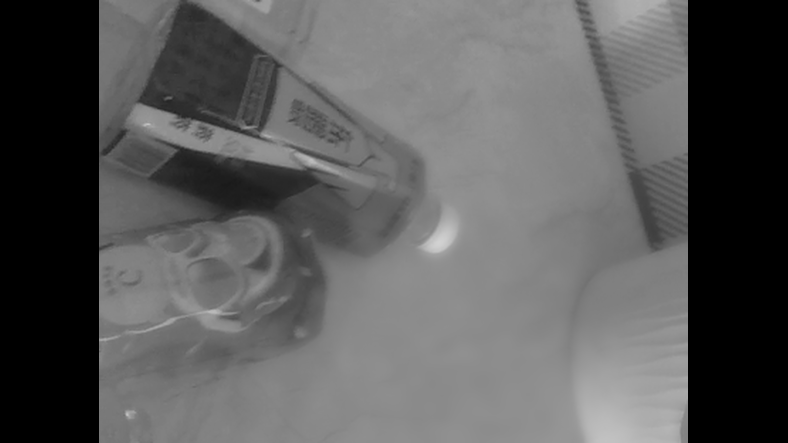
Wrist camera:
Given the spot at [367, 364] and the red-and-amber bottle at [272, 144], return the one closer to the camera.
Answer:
red-and-amber bottle at [272, 144]
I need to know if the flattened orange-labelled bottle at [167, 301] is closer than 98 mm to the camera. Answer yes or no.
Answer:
no
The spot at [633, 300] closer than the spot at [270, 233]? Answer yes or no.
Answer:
no
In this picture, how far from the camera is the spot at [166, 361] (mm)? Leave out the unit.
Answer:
189
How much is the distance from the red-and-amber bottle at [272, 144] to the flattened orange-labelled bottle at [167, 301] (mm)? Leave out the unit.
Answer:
75
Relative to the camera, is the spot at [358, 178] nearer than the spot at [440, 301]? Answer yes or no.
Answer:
yes
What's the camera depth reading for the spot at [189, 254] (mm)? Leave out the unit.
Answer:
196
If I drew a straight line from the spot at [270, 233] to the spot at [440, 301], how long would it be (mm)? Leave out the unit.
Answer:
163
